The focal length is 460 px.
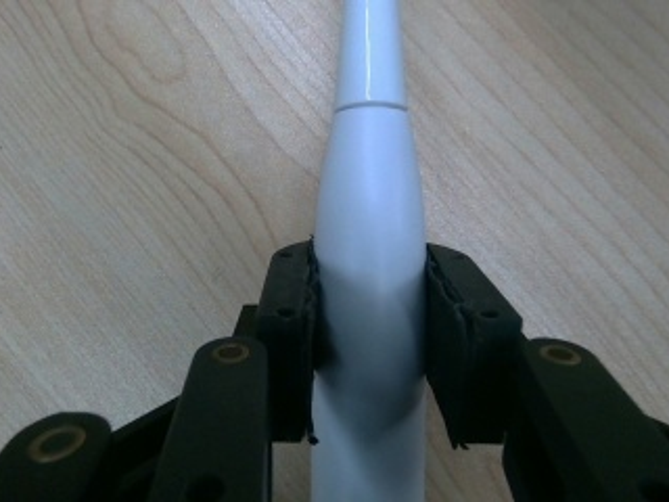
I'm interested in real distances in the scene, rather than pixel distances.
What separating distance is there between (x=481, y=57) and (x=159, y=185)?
0.275ft

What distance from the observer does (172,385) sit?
0.370ft

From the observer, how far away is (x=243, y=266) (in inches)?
4.39

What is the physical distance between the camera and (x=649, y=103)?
0.109 m

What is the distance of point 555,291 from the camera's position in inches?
4.39

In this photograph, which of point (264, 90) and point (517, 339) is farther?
point (264, 90)

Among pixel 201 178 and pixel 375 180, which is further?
pixel 201 178

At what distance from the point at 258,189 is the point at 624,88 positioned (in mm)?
91

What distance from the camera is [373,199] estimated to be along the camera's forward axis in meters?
0.083

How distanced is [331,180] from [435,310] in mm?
31

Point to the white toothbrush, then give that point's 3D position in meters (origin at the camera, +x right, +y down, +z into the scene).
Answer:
[368,220], at (0.006, -0.006, 0.083)

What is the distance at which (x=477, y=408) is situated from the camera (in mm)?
73

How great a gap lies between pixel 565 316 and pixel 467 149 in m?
0.048

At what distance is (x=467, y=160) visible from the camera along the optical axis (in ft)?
0.361

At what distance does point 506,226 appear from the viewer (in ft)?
0.364

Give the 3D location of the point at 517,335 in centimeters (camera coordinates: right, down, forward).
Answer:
(2.8, 1.3, 7.1)

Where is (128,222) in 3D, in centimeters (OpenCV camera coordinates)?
(-5.1, -0.7, 11.1)
